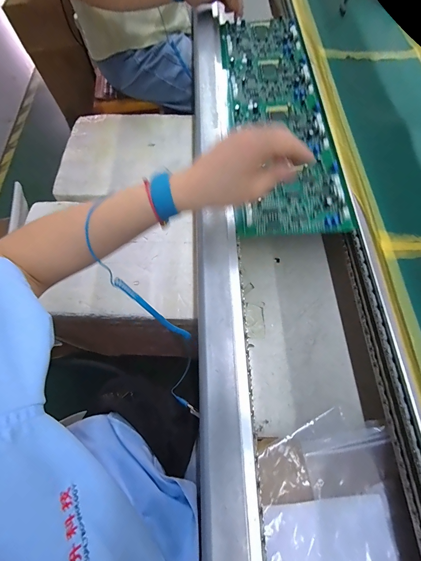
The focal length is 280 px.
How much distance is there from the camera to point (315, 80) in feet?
1.53

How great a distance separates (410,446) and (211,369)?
7.88 inches

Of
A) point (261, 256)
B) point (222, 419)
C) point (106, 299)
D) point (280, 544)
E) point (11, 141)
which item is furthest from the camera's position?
point (11, 141)

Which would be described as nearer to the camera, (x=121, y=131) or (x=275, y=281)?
(x=275, y=281)

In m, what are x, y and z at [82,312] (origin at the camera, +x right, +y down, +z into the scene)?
(-0.257, 0.064, 0.568)

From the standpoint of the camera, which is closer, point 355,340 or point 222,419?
point 222,419

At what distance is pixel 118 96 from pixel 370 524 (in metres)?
1.15

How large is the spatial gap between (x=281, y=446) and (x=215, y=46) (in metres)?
0.64

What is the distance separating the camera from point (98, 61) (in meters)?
0.83

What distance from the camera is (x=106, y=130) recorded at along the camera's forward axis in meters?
0.78

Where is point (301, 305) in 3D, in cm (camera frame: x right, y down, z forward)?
(13.7, 3.7, 42.4)

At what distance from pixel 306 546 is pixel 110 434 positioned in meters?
0.26

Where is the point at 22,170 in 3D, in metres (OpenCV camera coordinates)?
(-1.036, -0.605, 1.556)

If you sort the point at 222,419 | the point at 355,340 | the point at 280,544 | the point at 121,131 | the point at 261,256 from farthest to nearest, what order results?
the point at 121,131 > the point at 261,256 > the point at 355,340 > the point at 280,544 > the point at 222,419

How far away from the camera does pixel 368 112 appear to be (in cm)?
44.1

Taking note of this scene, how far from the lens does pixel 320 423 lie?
0.33 metres

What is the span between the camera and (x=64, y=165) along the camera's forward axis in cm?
73.7

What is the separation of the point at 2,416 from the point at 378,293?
35.5 cm

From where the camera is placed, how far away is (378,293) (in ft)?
1.04

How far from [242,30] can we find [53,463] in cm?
72.6

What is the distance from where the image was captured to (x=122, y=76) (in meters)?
0.84

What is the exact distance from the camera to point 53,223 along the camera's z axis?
0.29 metres

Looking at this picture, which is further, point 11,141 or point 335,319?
point 11,141
